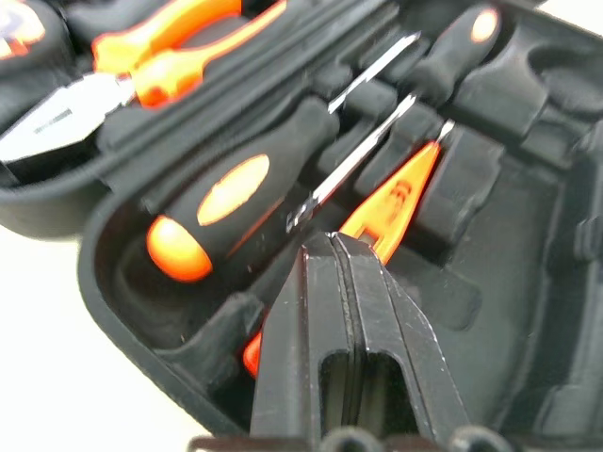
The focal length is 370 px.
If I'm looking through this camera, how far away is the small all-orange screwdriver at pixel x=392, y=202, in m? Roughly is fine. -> It's about 0.12 m away.
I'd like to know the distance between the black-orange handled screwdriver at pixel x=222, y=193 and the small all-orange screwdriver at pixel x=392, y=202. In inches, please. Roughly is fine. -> approx 2 in
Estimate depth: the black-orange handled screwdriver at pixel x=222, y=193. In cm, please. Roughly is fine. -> That's 11 cm.
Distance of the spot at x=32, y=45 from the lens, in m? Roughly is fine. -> Estimated at 0.14 m.
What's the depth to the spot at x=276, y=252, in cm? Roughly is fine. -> Approximately 12 cm.
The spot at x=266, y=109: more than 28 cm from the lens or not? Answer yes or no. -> no
